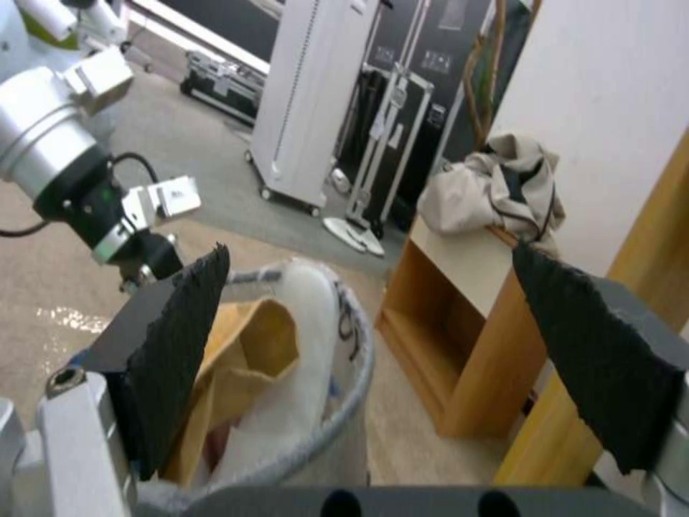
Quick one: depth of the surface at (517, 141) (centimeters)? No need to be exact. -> Around 94 centimeters.
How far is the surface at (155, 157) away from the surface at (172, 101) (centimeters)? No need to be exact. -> roughly 112 centimeters
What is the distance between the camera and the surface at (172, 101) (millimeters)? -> Close to 2465 millimeters.
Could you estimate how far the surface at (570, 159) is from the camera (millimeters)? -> I'd estimate 1306 millimeters.
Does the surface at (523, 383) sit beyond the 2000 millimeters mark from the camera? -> no
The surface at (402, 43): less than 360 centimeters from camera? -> yes
